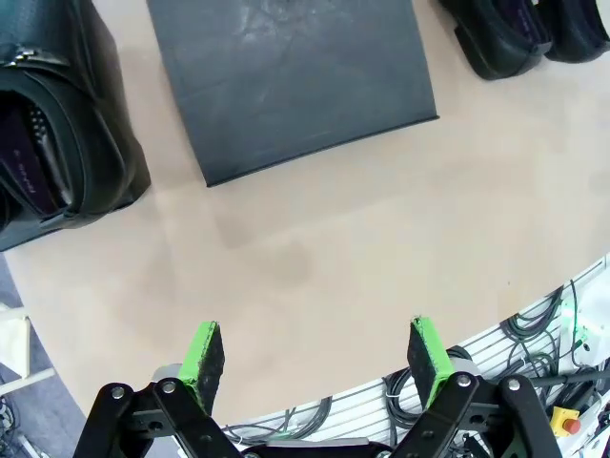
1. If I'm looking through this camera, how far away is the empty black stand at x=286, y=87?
10.1 in
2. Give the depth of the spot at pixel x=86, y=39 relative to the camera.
8.1 in
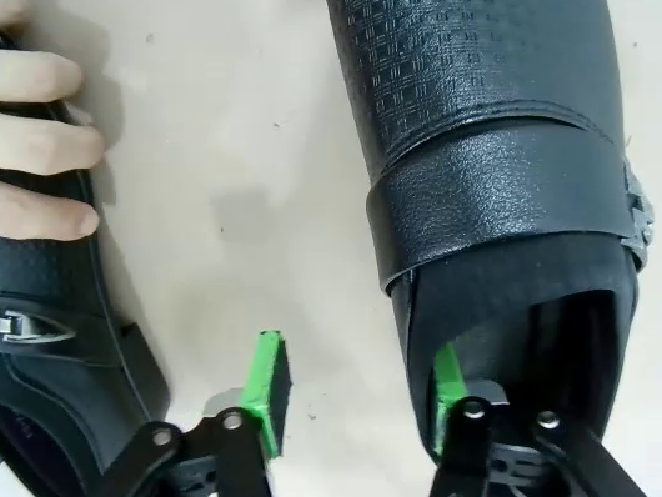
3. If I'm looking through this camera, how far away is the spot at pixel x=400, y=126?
3.8 in
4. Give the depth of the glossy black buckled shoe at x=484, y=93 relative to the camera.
3.4 in
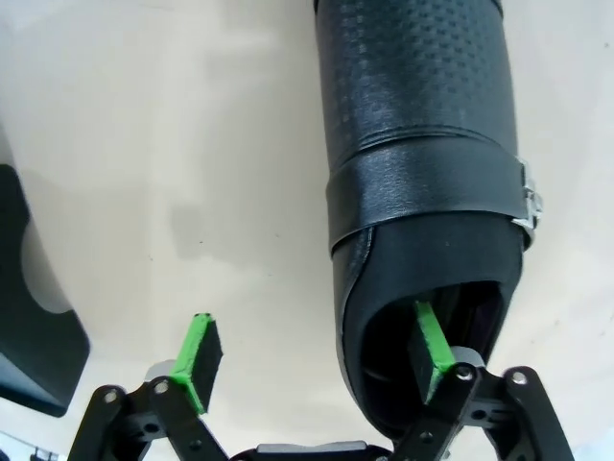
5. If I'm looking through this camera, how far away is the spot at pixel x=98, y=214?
7.4 in
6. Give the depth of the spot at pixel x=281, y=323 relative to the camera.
8.7 in
